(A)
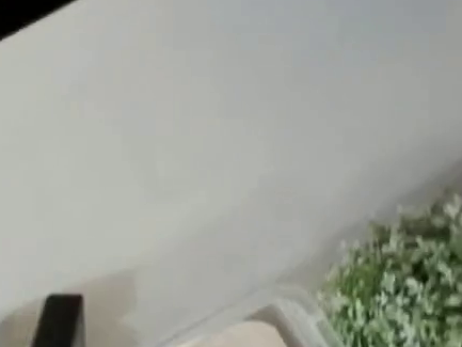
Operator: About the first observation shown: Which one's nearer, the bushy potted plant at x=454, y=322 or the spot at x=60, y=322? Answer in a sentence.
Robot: For the bushy potted plant at x=454, y=322 versus the spot at x=60, y=322, closer to the camera is the spot at x=60, y=322.
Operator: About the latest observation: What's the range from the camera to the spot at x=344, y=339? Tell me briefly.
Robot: The depth of the spot at x=344, y=339 is 14.1 in.
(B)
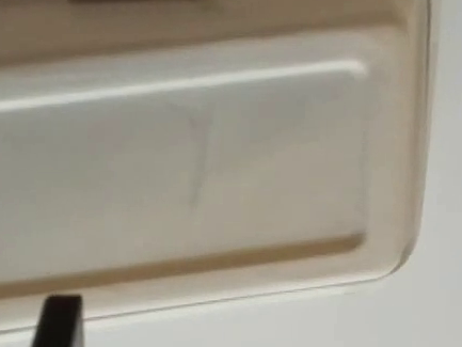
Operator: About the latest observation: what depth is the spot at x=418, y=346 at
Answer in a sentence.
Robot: From the look of it, the spot at x=418, y=346 is 17.8 in from the camera.
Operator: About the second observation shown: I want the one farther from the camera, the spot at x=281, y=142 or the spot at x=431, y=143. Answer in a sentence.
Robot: Of the spot at x=281, y=142 and the spot at x=431, y=143, the more remote from the camera is the spot at x=431, y=143.
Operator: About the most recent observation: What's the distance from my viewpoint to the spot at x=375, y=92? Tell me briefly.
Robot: The spot at x=375, y=92 is at a depth of 12.3 in.
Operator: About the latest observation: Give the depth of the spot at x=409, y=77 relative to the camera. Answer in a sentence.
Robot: The spot at x=409, y=77 has a depth from the camera of 12.4 in.
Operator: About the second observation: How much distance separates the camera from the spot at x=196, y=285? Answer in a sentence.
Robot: Along the camera's viewing axis, the spot at x=196, y=285 is 12.6 in out.
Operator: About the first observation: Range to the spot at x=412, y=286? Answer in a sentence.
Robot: The spot at x=412, y=286 has a depth from the camera of 13.3 in.
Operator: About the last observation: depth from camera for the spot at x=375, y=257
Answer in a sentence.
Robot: From the lens, the spot at x=375, y=257 is about 13.2 in away.
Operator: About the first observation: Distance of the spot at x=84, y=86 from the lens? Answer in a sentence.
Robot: In camera coordinates, the spot at x=84, y=86 has a depth of 17.7 in.
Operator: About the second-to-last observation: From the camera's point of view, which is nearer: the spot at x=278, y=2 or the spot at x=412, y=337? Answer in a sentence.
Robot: Weighing the spot at x=278, y=2 against the spot at x=412, y=337 for camera distance, the nearer is the spot at x=412, y=337.
